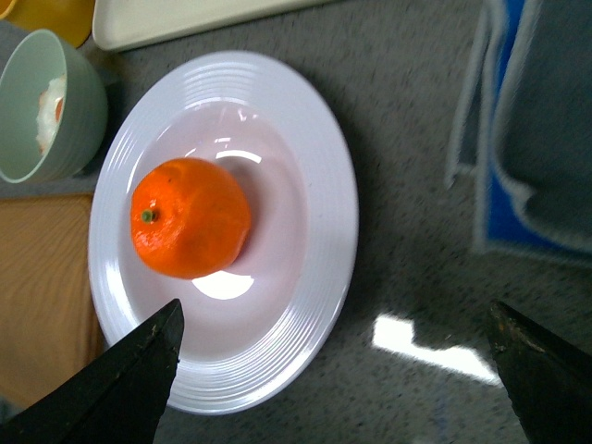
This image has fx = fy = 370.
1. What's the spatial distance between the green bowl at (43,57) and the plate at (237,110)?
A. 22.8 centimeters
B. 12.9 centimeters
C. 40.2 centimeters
A
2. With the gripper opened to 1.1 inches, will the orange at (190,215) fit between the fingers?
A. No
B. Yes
A
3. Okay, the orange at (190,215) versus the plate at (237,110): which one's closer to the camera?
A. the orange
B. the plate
A
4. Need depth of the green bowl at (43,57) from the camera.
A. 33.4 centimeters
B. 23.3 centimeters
A
